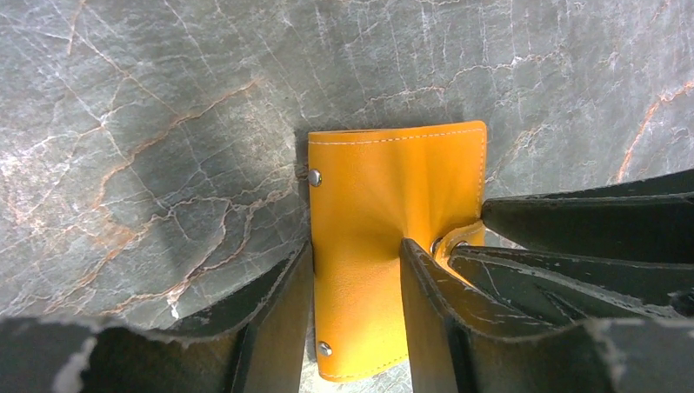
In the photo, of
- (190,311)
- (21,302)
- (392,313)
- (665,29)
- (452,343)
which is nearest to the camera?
(452,343)

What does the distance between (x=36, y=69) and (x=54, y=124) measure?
15 millimetres

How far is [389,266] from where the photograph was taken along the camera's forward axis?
15.2 cm

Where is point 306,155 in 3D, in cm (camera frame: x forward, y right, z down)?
(14.5, -1.5, -1.6)

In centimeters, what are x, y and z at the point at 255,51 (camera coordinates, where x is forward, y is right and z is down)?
(12.9, -3.1, -4.9)

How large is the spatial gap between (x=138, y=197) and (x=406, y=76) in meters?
0.11

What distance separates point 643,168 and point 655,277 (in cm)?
21.6

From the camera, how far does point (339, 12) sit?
13.9cm

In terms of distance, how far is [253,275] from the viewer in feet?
0.47

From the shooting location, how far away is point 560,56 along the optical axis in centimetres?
19.9

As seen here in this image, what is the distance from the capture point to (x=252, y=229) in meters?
0.14

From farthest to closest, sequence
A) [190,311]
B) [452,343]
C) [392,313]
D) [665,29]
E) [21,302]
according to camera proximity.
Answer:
[665,29] → [392,313] → [190,311] → [21,302] → [452,343]

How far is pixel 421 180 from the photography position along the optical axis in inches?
5.84

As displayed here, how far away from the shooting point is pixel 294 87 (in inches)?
5.40

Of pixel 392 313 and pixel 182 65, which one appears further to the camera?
pixel 392 313

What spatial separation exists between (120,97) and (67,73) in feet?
0.04

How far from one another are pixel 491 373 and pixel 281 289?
5.7 cm

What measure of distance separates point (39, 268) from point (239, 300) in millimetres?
71

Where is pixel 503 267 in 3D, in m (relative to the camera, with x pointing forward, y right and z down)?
(0.132, 0.056, 0.025)

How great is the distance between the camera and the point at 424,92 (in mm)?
164

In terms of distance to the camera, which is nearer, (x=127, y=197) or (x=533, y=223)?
(x=127, y=197)

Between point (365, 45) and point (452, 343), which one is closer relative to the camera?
point (452, 343)

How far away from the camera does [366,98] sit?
0.497 feet
